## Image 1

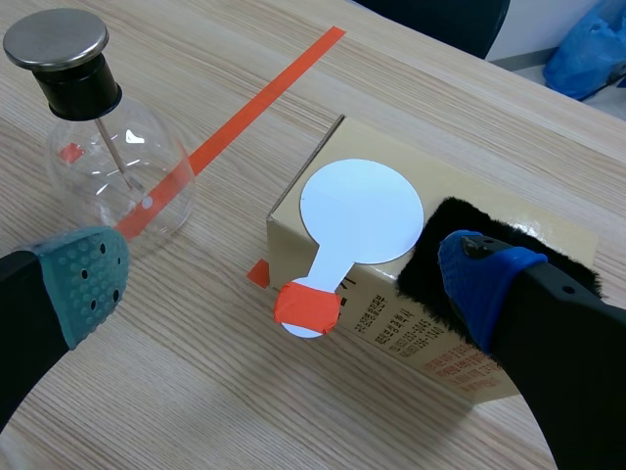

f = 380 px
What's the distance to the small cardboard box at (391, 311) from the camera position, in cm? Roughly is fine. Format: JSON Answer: {"value_cm": 22}
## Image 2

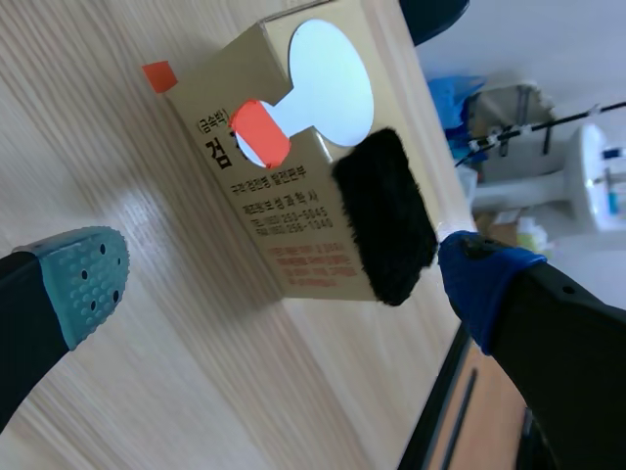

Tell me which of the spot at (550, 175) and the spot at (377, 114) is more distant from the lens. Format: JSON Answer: {"value": "spot at (550, 175)"}
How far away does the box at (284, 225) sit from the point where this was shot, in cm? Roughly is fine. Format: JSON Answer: {"value_cm": 26}
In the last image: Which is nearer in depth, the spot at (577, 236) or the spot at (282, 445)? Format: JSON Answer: {"value": "spot at (282, 445)"}
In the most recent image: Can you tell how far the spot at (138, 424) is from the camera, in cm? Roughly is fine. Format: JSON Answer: {"value_cm": 23}
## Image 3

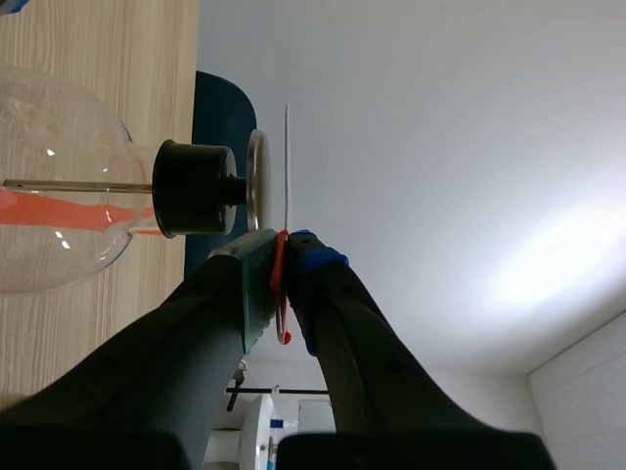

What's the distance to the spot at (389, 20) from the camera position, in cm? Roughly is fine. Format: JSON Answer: {"value_cm": 86}
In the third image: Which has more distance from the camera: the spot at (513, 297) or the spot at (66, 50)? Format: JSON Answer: {"value": "spot at (513, 297)"}
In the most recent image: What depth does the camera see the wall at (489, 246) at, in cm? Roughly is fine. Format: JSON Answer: {"value_cm": 147}
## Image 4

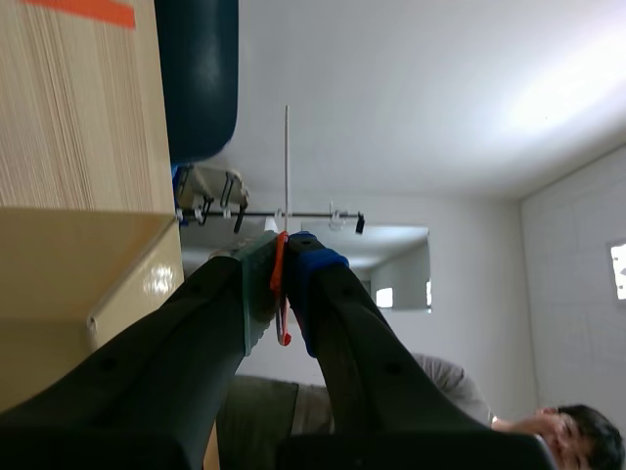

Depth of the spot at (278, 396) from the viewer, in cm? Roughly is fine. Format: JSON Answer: {"value_cm": 104}
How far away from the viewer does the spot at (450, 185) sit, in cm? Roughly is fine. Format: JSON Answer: {"value_cm": 239}
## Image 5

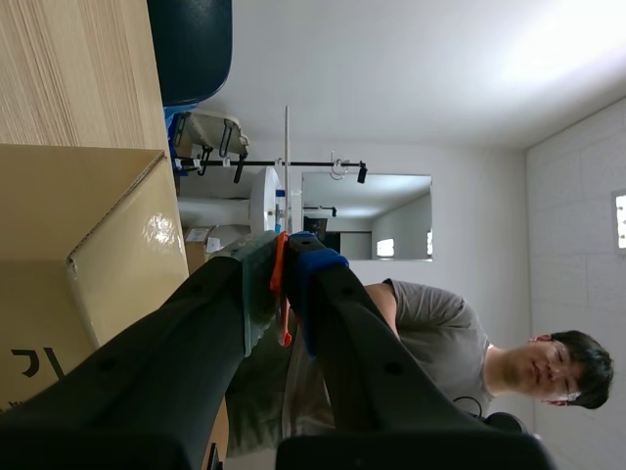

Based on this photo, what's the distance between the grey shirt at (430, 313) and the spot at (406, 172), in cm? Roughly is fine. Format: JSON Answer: {"value_cm": 175}
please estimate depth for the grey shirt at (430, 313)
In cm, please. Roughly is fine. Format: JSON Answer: {"value_cm": 91}
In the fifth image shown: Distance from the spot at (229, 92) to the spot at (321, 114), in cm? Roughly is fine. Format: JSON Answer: {"value_cm": 51}
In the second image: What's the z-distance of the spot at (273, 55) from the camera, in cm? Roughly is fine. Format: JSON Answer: {"value_cm": 19}
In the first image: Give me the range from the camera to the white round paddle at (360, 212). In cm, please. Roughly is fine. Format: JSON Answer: {"value_cm": 22}
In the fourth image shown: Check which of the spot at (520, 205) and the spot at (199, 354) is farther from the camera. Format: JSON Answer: {"value": "spot at (520, 205)"}
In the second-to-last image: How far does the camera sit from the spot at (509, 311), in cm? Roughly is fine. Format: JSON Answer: {"value_cm": 246}
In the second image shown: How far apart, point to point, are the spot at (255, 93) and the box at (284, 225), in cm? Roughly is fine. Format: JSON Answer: {"value_cm": 9}
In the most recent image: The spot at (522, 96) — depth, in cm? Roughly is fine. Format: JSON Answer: {"value_cm": 183}
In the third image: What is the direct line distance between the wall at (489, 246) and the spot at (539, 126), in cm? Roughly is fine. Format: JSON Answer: {"value_cm": 54}
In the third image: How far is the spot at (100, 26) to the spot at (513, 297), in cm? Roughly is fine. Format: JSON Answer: {"value_cm": 186}
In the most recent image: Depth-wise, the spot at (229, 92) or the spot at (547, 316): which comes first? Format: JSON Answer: {"value": "spot at (229, 92)"}
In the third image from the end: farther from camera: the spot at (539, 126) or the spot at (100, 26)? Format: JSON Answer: {"value": "spot at (539, 126)"}
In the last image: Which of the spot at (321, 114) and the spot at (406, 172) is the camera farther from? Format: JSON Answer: {"value": "spot at (406, 172)"}
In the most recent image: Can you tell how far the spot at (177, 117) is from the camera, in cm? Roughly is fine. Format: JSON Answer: {"value_cm": 192}
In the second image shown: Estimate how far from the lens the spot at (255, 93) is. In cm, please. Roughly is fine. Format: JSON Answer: {"value_cm": 21}
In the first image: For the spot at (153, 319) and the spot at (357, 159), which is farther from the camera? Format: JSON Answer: {"value": "spot at (153, 319)"}
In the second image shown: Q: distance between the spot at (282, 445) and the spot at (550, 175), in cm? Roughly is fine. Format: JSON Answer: {"value_cm": 225}
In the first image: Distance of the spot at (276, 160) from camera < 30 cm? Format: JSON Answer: {"value": false}
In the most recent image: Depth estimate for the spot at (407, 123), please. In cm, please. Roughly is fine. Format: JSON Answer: {"value_cm": 219}
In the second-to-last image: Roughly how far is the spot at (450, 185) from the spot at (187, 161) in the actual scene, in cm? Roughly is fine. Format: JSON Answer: {"value_cm": 211}
